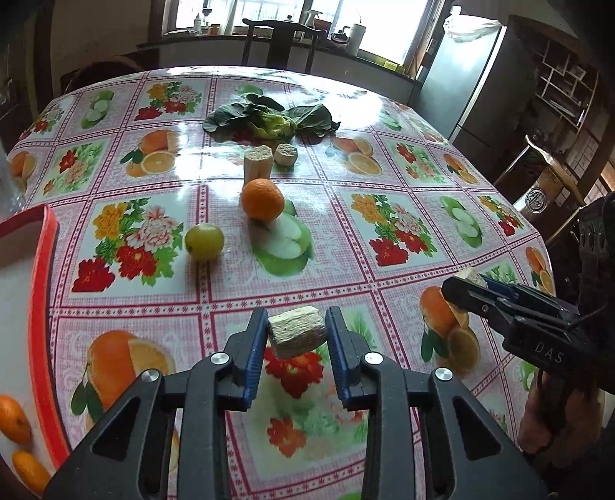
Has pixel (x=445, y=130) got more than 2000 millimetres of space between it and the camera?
Nope.

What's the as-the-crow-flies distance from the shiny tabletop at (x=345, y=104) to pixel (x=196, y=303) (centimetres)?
40.0 centimetres.

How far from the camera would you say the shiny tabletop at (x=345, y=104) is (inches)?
14.1 inches.

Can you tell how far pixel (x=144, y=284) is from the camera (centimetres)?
13.6 centimetres.

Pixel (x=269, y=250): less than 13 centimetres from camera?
Nope.

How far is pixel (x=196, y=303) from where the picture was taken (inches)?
5.5 inches.

